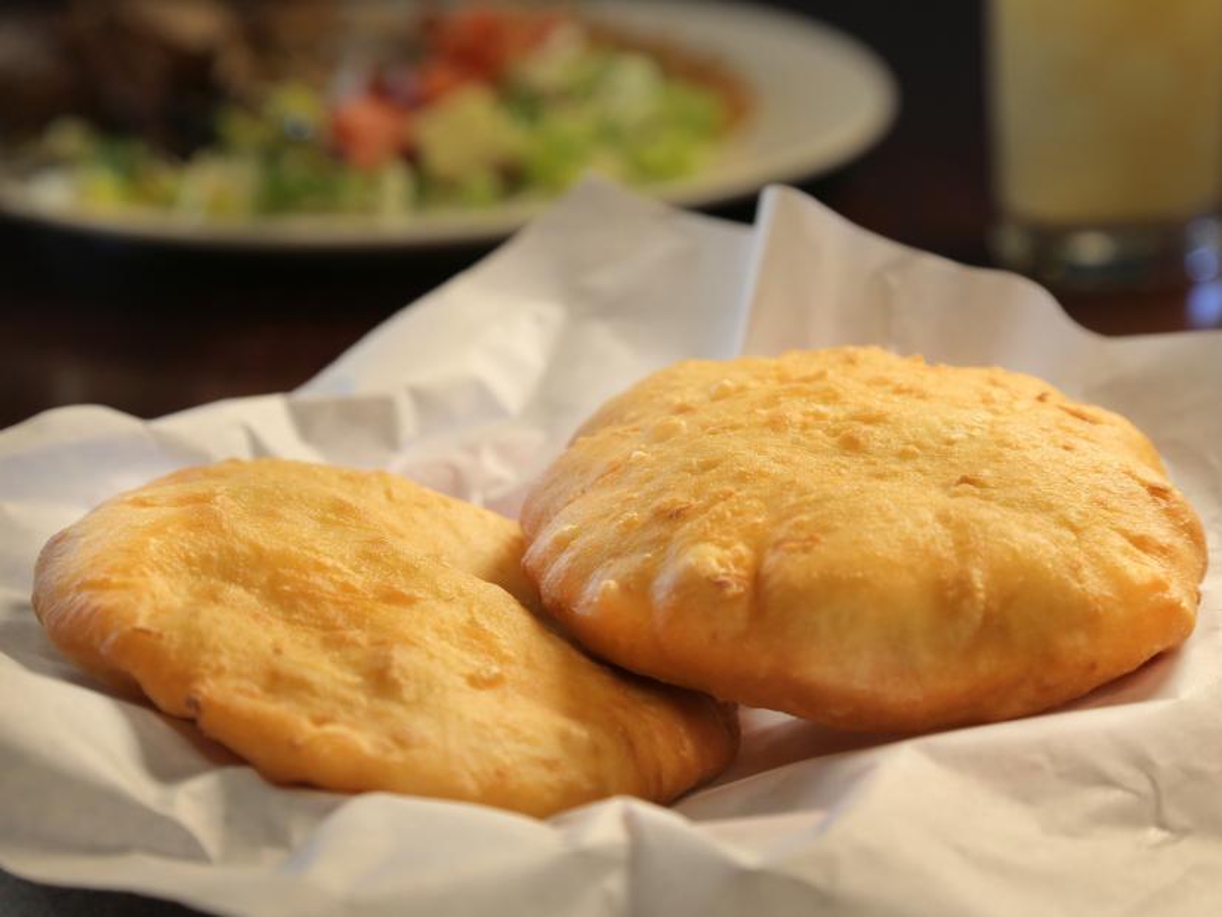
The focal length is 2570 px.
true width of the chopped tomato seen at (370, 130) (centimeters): 2.3
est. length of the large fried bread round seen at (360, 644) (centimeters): 12.0
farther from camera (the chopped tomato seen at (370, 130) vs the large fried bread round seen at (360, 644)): chopped tomato
